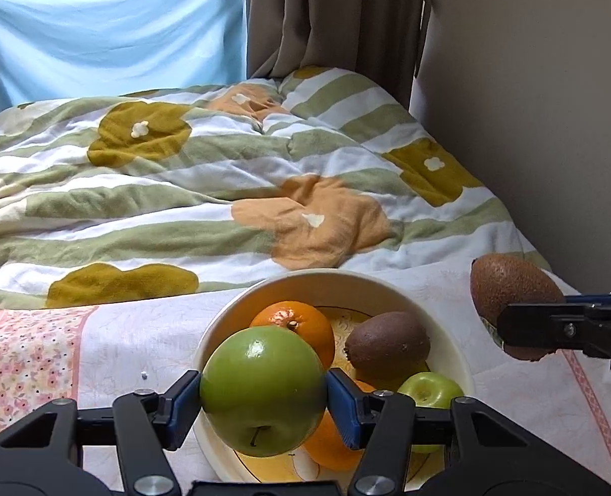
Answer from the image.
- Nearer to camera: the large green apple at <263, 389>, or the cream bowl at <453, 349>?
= large green apple
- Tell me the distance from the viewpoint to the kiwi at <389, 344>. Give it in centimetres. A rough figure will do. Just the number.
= 25
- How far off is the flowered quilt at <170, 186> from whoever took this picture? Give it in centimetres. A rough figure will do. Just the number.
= 69
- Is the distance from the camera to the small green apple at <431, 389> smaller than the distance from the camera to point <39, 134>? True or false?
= True
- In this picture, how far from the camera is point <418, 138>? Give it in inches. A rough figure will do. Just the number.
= 36
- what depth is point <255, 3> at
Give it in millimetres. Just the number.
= 979
